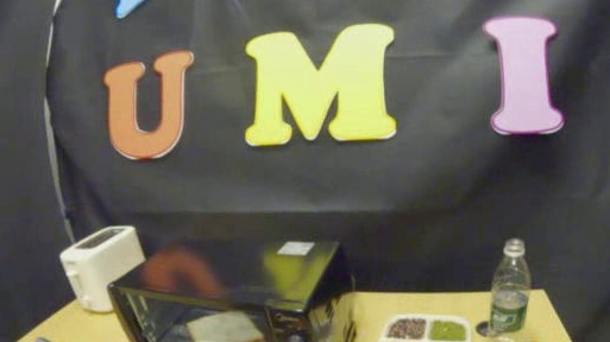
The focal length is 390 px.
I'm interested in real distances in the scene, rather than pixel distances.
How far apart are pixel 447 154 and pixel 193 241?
1.864 feet

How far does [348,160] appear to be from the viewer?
854 millimetres

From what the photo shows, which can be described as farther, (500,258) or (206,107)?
(206,107)

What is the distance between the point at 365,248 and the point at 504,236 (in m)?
0.33

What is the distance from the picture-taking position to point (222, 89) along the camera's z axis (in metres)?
0.92

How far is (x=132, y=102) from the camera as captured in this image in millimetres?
1003

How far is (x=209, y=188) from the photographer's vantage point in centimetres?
95.8

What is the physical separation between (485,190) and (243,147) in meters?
0.57

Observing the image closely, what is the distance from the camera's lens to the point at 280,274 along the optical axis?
547mm

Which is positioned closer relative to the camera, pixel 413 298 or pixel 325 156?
pixel 413 298

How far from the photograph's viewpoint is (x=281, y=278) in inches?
20.97

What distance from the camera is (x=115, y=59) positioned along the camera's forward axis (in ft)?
3.32

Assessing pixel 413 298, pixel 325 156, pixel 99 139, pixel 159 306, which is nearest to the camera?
pixel 159 306

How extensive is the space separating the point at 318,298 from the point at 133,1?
107.4cm

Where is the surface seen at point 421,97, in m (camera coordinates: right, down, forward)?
(0.244, -0.183, 0.790)

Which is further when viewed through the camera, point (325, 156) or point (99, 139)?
point (99, 139)

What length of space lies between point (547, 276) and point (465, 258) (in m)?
0.22

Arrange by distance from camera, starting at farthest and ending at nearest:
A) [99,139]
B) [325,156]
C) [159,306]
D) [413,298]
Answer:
1. [99,139]
2. [325,156]
3. [413,298]
4. [159,306]

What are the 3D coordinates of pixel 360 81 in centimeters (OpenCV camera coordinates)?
(11.6, -22.7, 83.0)

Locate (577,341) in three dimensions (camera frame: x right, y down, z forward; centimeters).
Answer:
(70.7, 53.0, 74.4)

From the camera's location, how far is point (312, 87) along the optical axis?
0.86 m

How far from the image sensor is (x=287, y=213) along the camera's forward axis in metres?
0.91

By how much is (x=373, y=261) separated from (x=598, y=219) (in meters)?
0.55
